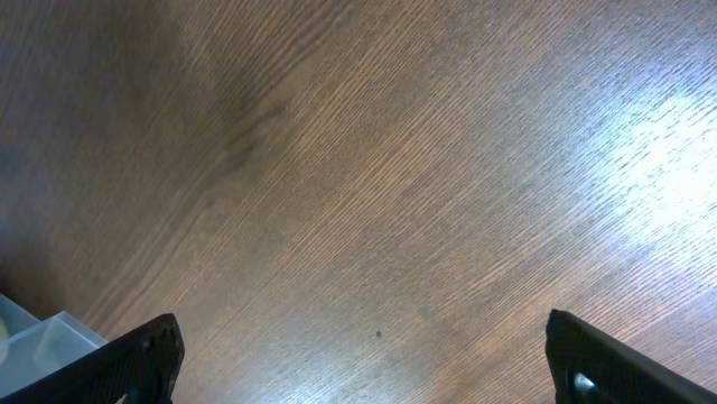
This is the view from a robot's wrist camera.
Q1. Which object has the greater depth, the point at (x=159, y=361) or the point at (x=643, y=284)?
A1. point at (x=643, y=284)

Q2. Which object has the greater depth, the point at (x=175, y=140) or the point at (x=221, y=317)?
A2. point at (x=221, y=317)

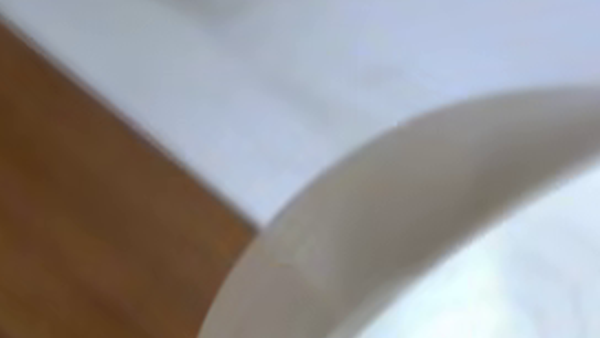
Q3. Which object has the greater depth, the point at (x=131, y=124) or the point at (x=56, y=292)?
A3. point at (x=131, y=124)

